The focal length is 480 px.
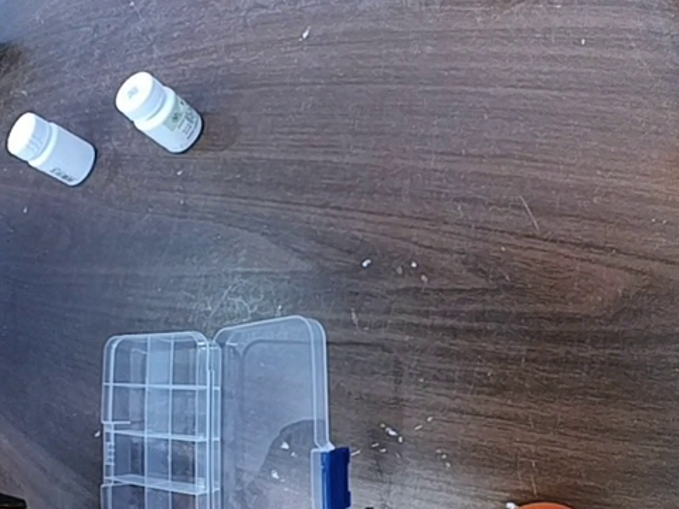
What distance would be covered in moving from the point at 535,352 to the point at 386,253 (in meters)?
0.079

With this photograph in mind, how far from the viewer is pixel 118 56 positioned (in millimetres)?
338

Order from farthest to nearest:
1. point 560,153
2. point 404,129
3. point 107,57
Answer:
point 107,57 → point 404,129 → point 560,153

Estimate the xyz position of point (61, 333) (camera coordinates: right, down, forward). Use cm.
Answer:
(-17.8, 5.0, 27.1)

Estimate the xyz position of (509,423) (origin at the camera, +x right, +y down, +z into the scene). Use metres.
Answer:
(0.069, 0.067, 0.178)

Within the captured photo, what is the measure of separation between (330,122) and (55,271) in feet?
0.684

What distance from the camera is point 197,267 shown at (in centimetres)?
24.8

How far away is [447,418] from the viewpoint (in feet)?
0.611

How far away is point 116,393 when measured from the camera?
0.781ft

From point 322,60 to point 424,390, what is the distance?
0.187m

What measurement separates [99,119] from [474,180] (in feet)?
0.887

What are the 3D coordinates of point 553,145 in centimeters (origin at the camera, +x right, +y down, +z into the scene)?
(9.9, -5.1, 20.5)

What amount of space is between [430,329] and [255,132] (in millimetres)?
145

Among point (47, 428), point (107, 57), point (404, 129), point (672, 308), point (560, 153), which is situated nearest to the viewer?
point (672, 308)

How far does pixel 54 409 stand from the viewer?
10.09 inches

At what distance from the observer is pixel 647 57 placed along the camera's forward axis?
0.654 ft

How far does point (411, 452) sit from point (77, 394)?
0.201 meters

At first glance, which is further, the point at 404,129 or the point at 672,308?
the point at 404,129

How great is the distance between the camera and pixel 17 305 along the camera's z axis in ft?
0.969

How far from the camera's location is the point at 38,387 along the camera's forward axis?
0.873ft

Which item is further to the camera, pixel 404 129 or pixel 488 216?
pixel 404 129

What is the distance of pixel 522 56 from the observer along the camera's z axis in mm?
222

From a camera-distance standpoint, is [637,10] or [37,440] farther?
[37,440]
